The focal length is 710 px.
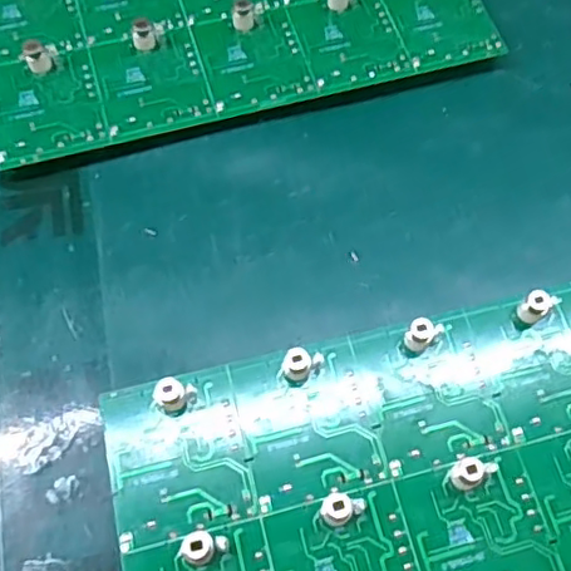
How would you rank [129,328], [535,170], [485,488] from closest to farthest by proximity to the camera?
[485,488] → [129,328] → [535,170]

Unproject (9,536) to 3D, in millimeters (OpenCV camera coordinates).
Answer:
(-92, 84, 245)

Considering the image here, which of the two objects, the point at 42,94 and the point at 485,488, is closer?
the point at 485,488

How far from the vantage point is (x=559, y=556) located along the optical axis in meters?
0.234

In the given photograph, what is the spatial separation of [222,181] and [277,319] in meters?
0.067

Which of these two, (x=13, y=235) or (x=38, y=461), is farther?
(x=13, y=235)

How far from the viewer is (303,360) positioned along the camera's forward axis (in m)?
0.250

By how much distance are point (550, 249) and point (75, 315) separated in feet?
0.626

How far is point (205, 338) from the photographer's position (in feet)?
0.896

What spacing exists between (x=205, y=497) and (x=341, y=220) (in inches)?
4.82

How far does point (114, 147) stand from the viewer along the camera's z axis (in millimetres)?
304

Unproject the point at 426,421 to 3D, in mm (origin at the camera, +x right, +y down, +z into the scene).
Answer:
(50, 48, 253)

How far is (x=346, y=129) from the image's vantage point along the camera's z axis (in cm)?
31.2

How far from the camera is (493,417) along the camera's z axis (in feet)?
0.832

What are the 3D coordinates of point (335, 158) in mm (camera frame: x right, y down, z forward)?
(22, -55, 306)

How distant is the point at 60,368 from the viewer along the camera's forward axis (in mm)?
267

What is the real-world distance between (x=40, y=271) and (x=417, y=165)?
162 millimetres

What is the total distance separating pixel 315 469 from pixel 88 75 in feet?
0.635

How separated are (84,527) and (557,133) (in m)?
0.251

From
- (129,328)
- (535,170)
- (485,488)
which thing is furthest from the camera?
(535,170)

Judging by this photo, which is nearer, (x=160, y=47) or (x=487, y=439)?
(x=487, y=439)

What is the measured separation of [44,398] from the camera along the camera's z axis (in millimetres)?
263

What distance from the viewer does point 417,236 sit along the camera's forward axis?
29.3cm
